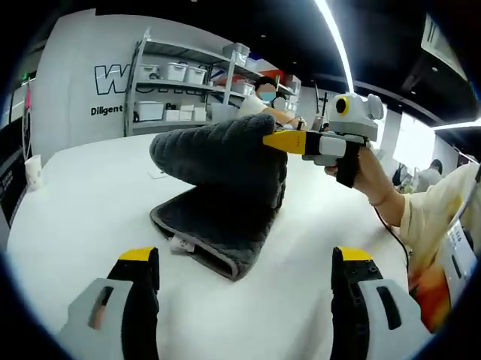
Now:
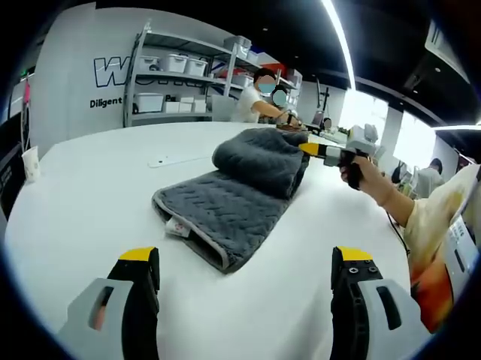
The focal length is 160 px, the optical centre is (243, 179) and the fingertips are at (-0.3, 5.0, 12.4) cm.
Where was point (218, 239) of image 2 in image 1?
[223, 251]
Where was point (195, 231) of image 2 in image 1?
[200, 245]
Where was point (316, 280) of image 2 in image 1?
[317, 285]
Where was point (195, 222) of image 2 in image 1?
[199, 237]
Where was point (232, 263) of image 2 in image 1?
[240, 271]
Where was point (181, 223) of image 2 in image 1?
[185, 239]
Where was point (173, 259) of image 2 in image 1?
[179, 271]
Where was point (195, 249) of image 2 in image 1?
[202, 261]
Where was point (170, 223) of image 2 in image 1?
[175, 241]
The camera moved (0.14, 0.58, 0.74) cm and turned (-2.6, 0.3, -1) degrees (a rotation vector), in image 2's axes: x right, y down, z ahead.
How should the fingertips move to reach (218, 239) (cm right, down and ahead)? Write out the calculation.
Same point in image 1: (223, 251)
Lens distortion: small
Corrected for the turn = (223, 251) rotated by (2.6, -0.3, 1) degrees = (221, 242)
Shift in x = 221 - 218 = 3 px, too small to triangulate
Depth by eye ≈ 16.5 cm
Right of the camera ≈ -2.8 cm
Down from the camera ≈ 6.6 cm
From the fingertips = (right, down, depth) - fingertips = (-2.8, 6.6, 16.5) - (-0.3, 5.0, 12.4) = (-2.5, 1.6, 4.1) cm
If I closed now, would that point be between the fingertips? no
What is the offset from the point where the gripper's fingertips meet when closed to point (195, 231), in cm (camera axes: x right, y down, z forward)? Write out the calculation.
Same point in image 1: (200, 245)
Lens distortion: small
Corrected for the turn = (200, 245) rotated by (2.6, -0.3, 1) degrees = (199, 236)
Shift in y = 236 - 231 = 5 px, too small to triangulate
Depth by eye ≈ 16.8 cm
Right of the camera ≈ -5.4 cm
Down from the camera ≈ 5.8 cm
From the fingertips = (right, down, depth) - fingertips = (-5.4, 5.8, 16.8) - (-0.3, 5.0, 12.4) = (-5.1, 0.8, 4.4) cm
If I closed now, would that point be between the fingertips? no
